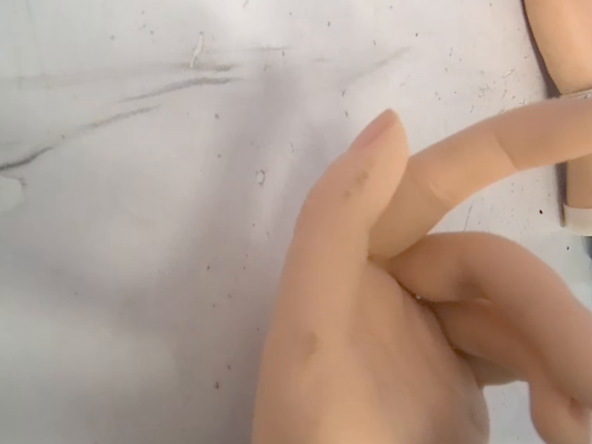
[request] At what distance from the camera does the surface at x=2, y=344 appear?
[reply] 10.0 centimeters
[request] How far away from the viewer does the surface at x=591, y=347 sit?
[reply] 12.4 centimeters
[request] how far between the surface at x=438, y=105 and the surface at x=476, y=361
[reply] 13.6 centimeters
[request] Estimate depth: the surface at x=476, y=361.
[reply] 14.8 centimeters
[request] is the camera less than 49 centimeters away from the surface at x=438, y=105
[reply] Yep
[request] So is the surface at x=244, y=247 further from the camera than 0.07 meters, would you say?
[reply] Yep
